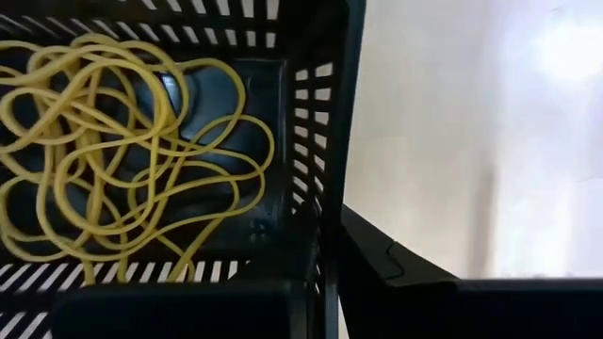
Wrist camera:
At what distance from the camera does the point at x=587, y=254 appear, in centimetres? 16.6
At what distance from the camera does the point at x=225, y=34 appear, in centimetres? 11.3
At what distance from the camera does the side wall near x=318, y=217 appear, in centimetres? 9.3
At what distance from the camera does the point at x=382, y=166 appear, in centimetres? 14.0
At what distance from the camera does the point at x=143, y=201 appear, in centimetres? 13.0
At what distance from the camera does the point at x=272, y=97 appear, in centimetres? 12.8
